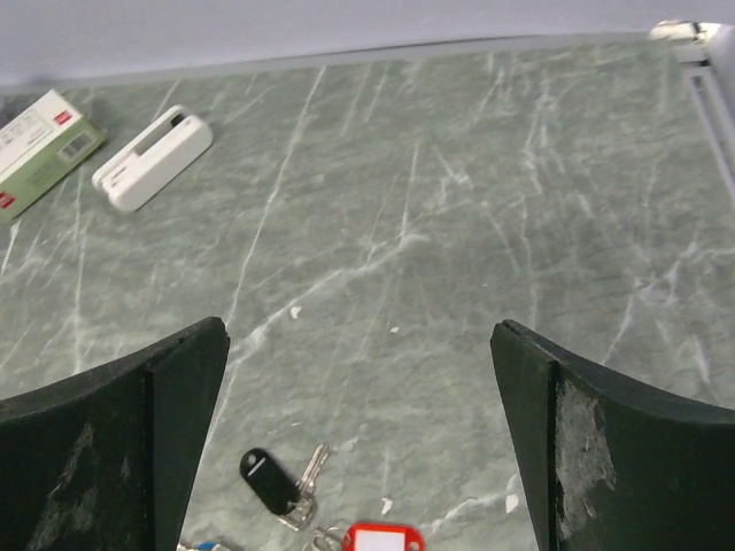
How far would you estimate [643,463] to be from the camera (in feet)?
0.212

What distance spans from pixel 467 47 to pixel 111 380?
44.0 centimetres

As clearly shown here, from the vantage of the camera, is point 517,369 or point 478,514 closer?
point 517,369

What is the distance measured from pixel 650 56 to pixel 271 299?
0.403 metres

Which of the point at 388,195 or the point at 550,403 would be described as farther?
the point at 388,195

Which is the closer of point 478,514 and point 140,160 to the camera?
point 478,514

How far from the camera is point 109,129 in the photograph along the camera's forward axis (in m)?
0.435

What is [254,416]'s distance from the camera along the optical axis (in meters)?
0.314

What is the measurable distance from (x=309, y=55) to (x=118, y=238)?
0.253m

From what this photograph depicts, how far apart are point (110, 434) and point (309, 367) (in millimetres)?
243

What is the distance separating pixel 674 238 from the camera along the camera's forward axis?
1.111ft

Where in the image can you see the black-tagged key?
(270, 481)

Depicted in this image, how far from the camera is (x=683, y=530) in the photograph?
0.203 feet

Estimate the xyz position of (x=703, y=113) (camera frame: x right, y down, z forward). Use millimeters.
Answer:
(281, -137, 384)

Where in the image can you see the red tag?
(385, 537)

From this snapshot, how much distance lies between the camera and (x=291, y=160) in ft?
1.311

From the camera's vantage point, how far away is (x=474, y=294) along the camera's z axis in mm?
335

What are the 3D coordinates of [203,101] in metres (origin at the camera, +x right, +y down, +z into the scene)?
(-0.168, -0.167, 0.438)

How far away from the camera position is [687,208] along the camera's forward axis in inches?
13.68
